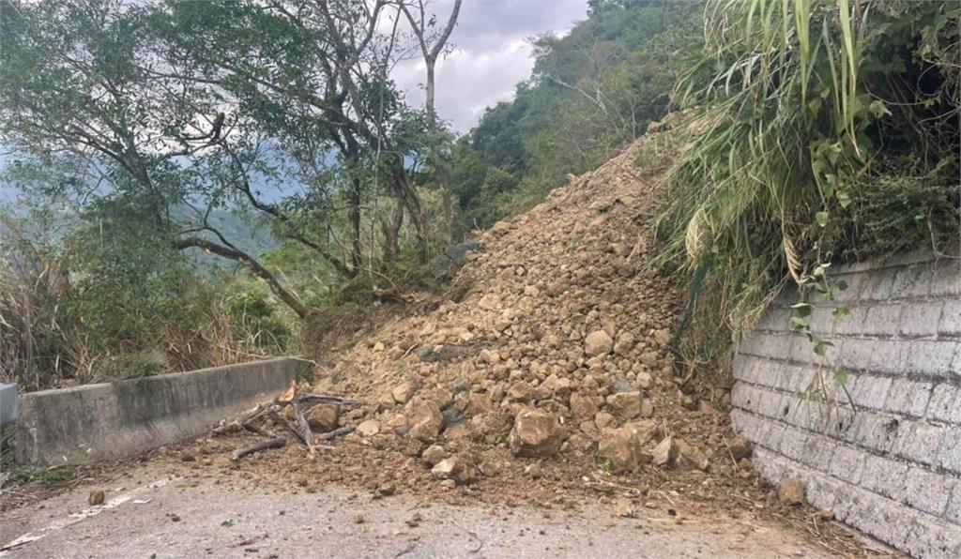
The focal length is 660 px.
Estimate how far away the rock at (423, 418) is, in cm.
458.4
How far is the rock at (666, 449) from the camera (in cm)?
400.0
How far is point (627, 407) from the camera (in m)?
4.438
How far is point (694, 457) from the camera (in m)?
4.039
